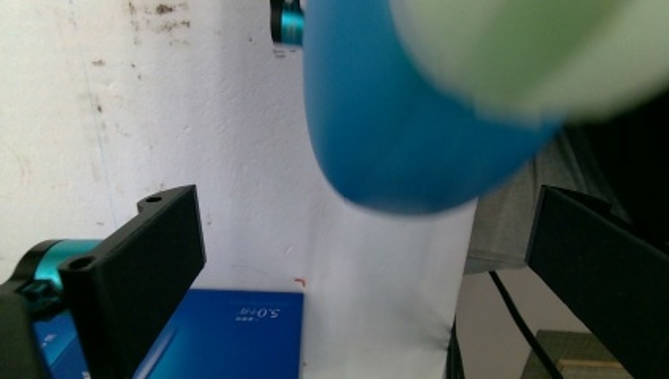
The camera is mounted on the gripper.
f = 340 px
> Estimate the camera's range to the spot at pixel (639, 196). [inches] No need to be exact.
13 inches or so.
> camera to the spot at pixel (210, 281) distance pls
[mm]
The depth is 300 millimetres.
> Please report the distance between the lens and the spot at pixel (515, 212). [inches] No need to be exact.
Approximately 15 inches.
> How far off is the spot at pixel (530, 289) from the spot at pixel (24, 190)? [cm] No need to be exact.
About 123 centimetres apart.
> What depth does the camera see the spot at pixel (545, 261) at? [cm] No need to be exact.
It's roughly 9 centimetres from the lens.
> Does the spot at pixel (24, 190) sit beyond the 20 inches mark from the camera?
Nope.
